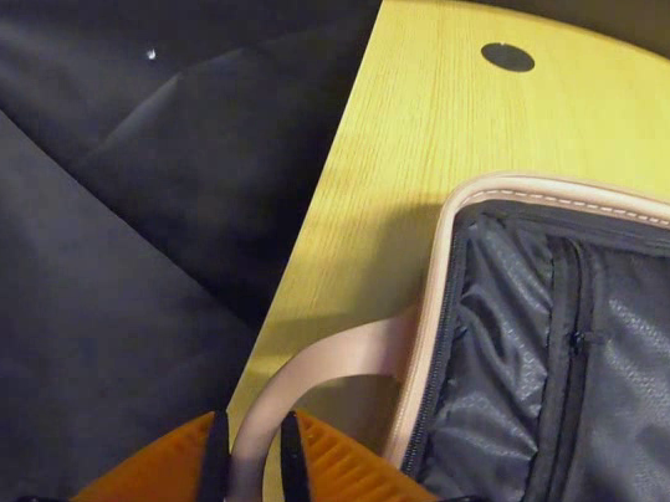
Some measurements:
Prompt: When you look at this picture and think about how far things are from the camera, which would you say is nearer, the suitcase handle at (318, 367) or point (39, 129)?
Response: The closer one is the suitcase handle at (318, 367).

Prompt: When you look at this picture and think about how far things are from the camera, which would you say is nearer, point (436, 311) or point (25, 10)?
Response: The closer one is point (436, 311).

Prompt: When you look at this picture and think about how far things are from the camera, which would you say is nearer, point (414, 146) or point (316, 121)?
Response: The closer one is point (414, 146).

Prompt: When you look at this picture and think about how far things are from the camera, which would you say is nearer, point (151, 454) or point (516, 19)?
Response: The closer one is point (151, 454).

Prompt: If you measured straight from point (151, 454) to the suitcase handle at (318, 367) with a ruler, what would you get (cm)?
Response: 7.7 centimetres or so.

